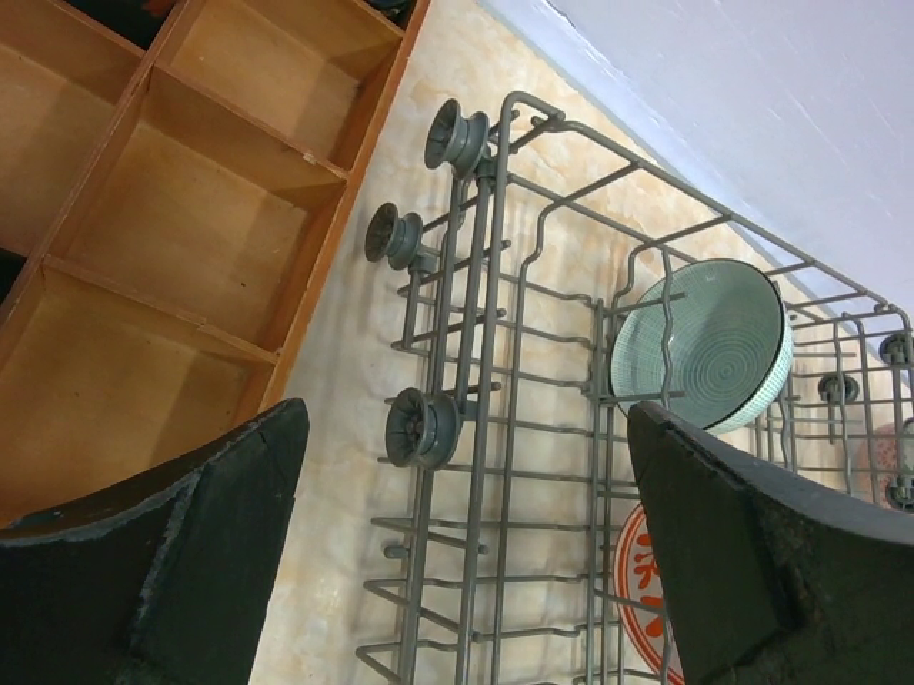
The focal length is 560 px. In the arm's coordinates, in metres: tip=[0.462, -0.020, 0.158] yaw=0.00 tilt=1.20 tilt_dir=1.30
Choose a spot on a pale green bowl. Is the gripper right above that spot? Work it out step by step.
Pale green bowl: pixel (731, 346)
Where the gripper would land: (306, 444)
Gap right in the picture ≈ 0.229 m
Gap up in the picture ≈ 0.061 m
Picture right, in the arm's axes = (cos(yaw), sin(yaw)) = (cos(0.00), sin(0.00)) = (1.000, 0.000)
Picture up, in the arm's axes = (-sin(yaw), cos(yaw)) = (0.000, 1.000)
Move = gap right · picture right + gap up · picture up = 0.229 · (1.000, 0.000) + 0.061 · (0.000, 1.000) = (0.229, 0.061) m
New position = tip + move = (0.462, -0.020) + (0.229, 0.061) = (0.691, 0.041) m
Distance to move = √(0.229² + 0.061²) = 0.237 m
Lined up (within 0.02 m)? 0.237 ≥ 0.02, so no
